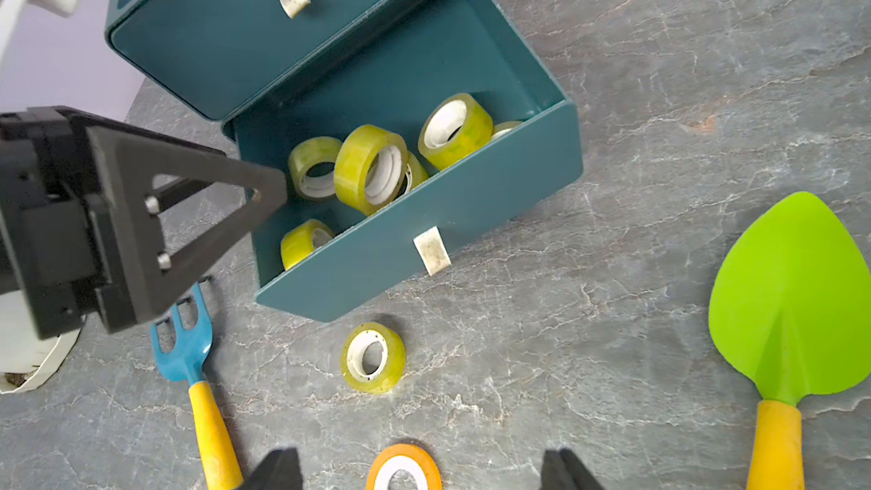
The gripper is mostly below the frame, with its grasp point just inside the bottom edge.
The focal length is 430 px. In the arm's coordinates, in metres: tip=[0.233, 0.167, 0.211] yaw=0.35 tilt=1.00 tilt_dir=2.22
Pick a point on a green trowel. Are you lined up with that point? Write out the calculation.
Green trowel: at (795, 333)
Going straight down, the gripper lands at: (555, 473)
Offset right in the image ≈ 0.136 m
Offset up in the image ≈ 0.064 m
Image right, in the arm's axes = (cos(yaw), sin(yaw)) = (cos(0.35), sin(0.35)) = (0.939, 0.343)
Image up, in the arm's axes = (-sin(yaw), cos(yaw)) = (-0.343, 0.939)
Move = offset right × image right + offset up × image up = 0.136 × (0.939, 0.343) + 0.064 × (-0.343, 0.939) = (0.106, 0.107) m
New position = tip + move = (0.233, 0.167) + (0.106, 0.107) = (0.339, 0.274) m
Length of the move = √(0.106² + 0.107²) = 0.151 m
Lined up (within 0.02 m)? 0.151 ≥ 0.02, so no
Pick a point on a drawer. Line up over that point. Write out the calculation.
Drawer: at (443, 47)
Going straight down, the gripper lands at: (555, 473)
Offset right in the image ≈ -0.026 m
Offset up in the image ≈ 0.245 m
Image right, in the arm's axes = (cos(yaw), sin(yaw)) = (cos(0.35), sin(0.35)) = (0.939, 0.343)
Image up, in the arm's axes = (-sin(yaw), cos(yaw)) = (-0.343, 0.939)
Move = offset right × image right + offset up × image up = -0.026 × (0.939, 0.343) + 0.245 × (-0.343, 0.939) = (-0.108, 0.221) m
New position = tip + move = (0.233, 0.167) + (-0.108, 0.221) = (0.125, 0.388) m
Length of the move = √((-0.108)² + 0.221²) = 0.246 m
Lined up already (within 0.02 m)? 0.246 ≥ 0.02, so no
